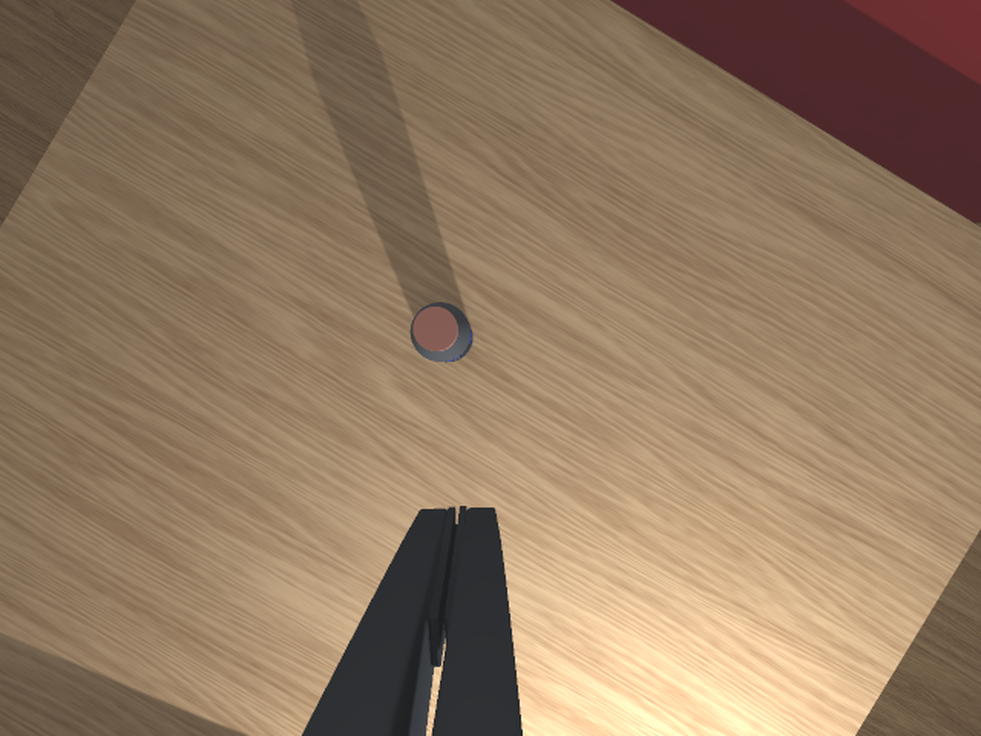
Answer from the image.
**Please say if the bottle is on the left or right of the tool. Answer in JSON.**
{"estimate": "left"}

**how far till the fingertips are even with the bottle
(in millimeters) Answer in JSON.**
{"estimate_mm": 258}

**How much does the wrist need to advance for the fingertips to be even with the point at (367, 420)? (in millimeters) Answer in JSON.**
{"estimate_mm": 366}

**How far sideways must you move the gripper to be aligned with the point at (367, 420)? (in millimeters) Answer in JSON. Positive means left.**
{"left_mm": 110}

